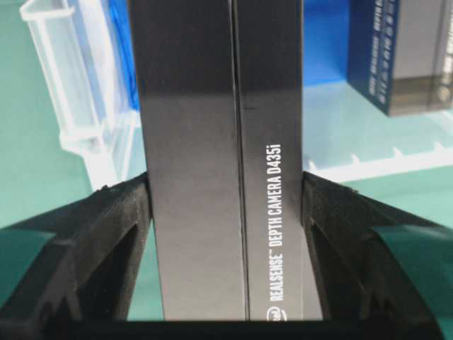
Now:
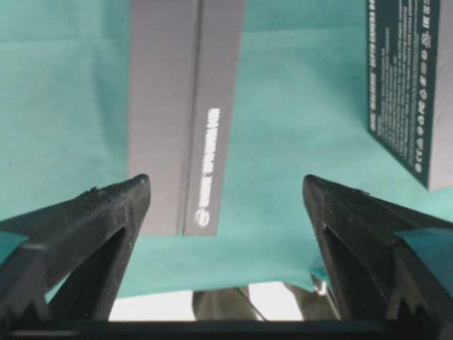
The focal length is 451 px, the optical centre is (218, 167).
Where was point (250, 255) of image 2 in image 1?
out of view
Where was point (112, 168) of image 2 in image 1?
hidden
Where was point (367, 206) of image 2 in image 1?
on the gripper
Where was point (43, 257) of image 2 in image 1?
on the gripper
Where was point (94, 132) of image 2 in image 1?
hidden
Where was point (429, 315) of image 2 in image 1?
on the gripper
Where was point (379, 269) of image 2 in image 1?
on the gripper
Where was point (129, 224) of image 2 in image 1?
on the gripper
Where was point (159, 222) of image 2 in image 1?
out of view
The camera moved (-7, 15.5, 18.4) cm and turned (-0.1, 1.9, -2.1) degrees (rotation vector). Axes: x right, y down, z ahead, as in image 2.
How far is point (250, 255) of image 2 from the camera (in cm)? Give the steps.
In image 1: out of view, so can't triangulate
Depth ≈ 39.8 cm
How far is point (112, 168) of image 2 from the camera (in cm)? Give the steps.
In image 1: hidden, so can't triangulate
Depth ≈ 33.9 cm
